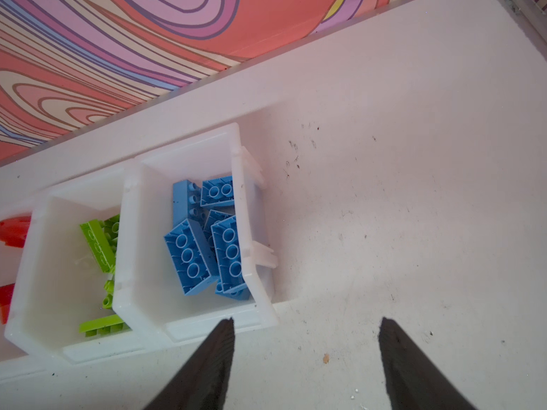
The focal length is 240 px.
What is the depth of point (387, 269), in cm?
23.7
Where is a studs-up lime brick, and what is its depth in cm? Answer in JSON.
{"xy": [104, 325], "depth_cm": 24.9}
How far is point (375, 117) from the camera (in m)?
0.29
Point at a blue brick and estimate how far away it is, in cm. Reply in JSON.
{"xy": [193, 259], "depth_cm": 23.4}
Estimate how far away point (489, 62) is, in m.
0.28
